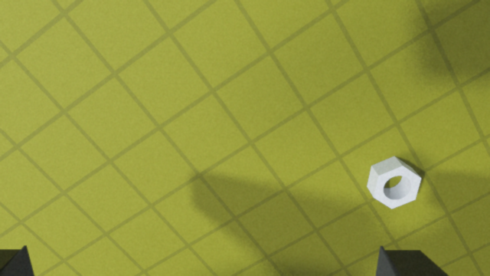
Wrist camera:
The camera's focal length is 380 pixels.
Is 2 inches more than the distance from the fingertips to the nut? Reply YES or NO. NO
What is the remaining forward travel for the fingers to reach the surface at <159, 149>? 2.5 inches
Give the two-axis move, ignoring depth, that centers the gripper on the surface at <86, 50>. 1.8 inches to the left / 1.6 inches up
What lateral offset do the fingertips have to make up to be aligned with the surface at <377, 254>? 2.6 inches to the right
